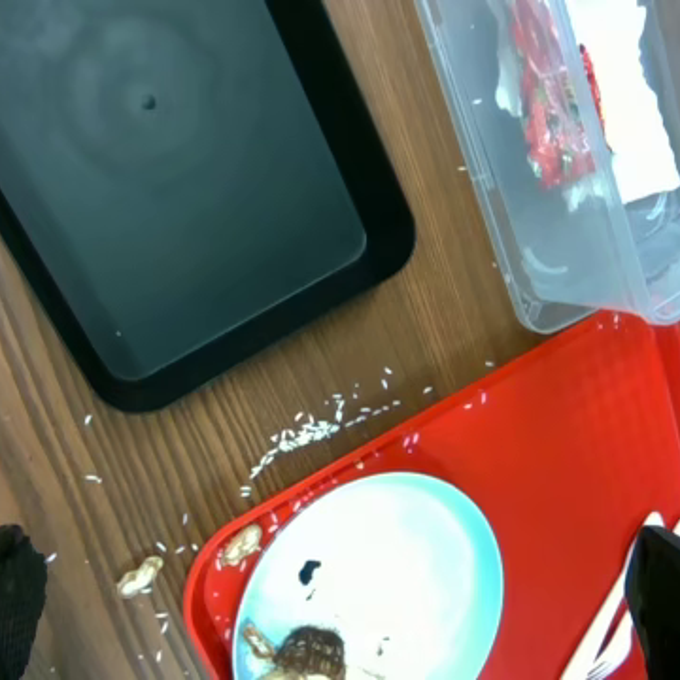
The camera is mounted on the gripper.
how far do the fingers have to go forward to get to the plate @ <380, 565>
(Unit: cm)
21.2

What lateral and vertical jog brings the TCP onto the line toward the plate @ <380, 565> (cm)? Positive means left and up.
[-2.9, -22.3]

